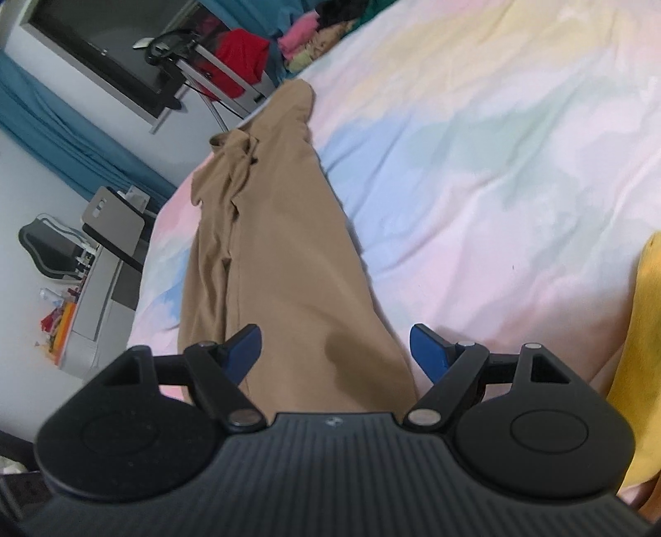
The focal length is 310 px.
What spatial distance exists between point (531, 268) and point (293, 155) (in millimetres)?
325

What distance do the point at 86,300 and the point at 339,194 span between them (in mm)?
1410

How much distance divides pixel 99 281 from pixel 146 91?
4.032 feet

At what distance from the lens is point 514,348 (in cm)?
14.8

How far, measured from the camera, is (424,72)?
1.072 feet

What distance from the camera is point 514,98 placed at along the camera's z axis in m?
0.220

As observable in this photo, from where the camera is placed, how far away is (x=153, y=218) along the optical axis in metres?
1.705

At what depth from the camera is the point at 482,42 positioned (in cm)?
28.2

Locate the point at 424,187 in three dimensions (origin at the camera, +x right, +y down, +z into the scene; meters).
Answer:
(0.075, -0.059, 0.248)

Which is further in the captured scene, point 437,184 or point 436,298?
point 437,184

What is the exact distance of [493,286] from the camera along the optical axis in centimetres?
17.3

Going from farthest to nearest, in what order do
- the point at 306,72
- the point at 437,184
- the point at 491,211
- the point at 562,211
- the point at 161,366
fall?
the point at 306,72 > the point at 437,184 > the point at 491,211 > the point at 562,211 > the point at 161,366

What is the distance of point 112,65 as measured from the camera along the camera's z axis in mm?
1273

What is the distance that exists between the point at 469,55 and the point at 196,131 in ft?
5.974

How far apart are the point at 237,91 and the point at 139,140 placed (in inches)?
36.33

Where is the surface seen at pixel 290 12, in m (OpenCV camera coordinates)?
(-0.229, -1.238, 1.168)

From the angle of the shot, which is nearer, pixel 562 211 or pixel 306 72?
pixel 562 211

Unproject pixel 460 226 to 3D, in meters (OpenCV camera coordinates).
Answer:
(0.090, -0.022, 0.208)

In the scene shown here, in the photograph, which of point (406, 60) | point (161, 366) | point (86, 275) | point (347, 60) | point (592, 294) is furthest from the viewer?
point (86, 275)

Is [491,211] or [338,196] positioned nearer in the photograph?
[491,211]

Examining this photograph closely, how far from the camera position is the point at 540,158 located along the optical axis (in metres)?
0.184

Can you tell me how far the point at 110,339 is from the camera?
3.548 feet

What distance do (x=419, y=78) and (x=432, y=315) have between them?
0.295 m
